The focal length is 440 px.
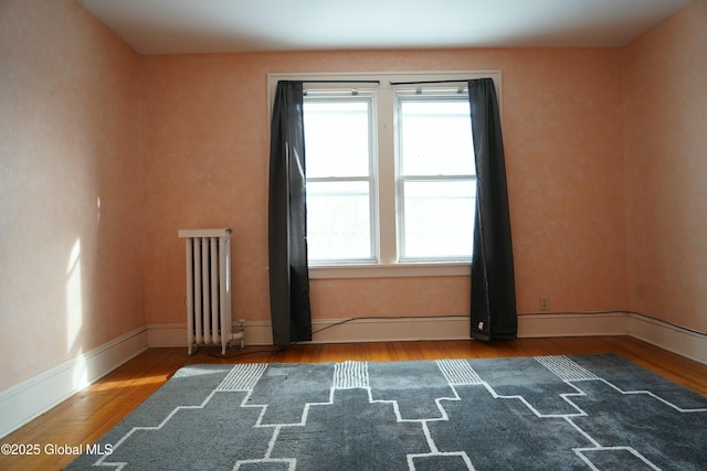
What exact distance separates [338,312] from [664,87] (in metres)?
3.12

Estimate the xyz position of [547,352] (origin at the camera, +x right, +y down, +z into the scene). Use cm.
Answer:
(148, 89, 336)

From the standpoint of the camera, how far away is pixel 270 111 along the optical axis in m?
3.74

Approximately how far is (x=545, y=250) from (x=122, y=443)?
132 inches

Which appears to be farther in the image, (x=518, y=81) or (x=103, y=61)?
(x=518, y=81)

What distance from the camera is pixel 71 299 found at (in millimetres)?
2750

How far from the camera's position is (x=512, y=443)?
193cm

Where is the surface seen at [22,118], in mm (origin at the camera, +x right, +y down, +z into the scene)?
(-1778, -629, 2365)

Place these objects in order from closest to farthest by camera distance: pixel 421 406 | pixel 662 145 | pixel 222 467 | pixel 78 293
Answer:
pixel 222 467, pixel 421 406, pixel 78 293, pixel 662 145

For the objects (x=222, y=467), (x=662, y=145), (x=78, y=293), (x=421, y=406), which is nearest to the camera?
(x=222, y=467)

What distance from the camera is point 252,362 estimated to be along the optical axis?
328cm

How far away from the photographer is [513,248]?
3.77 meters

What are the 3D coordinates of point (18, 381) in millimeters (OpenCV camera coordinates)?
(-1741, 757, 2285)

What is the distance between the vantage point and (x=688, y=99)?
10.4 feet

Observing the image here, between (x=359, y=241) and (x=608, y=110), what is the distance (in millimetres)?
2437

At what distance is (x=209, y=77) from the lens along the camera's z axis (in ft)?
12.2

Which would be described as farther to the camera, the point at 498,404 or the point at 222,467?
the point at 498,404

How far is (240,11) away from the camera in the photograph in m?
3.06

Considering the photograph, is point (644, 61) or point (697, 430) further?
point (644, 61)

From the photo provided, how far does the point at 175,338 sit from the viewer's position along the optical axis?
3732mm

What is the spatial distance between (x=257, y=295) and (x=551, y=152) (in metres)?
2.81

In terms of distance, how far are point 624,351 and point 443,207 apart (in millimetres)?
1779

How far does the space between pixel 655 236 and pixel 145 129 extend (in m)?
4.29
